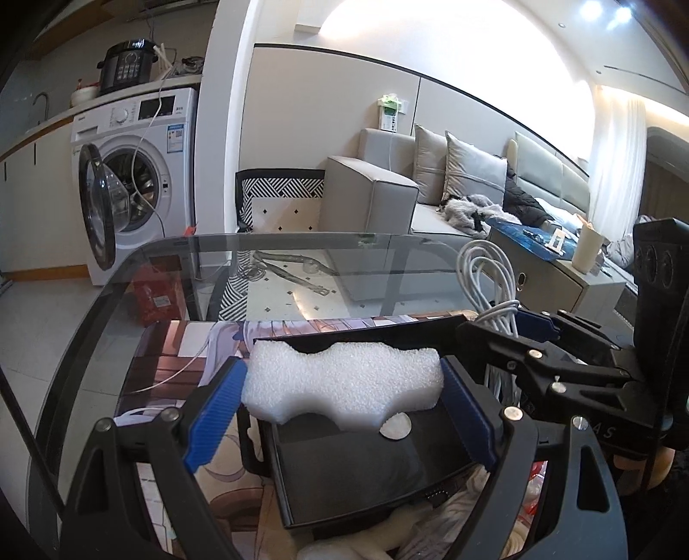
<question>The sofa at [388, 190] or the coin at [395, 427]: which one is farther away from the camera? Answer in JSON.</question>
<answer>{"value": "sofa"}</answer>
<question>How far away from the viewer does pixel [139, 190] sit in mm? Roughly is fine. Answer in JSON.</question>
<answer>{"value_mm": 781}</answer>
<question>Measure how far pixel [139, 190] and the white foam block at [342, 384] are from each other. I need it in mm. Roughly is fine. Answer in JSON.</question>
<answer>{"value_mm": 1147}</answer>
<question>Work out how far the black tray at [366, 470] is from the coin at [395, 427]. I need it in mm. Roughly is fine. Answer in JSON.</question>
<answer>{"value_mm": 46}</answer>
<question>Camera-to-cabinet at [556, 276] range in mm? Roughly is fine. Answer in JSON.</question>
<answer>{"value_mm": 573}</answer>
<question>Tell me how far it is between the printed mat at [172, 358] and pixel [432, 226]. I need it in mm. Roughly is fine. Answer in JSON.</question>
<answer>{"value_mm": 1053}</answer>
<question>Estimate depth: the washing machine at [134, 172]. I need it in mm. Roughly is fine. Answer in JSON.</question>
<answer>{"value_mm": 729}</answer>
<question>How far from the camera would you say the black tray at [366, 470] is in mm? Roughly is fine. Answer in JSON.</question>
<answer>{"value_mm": 158}</answer>
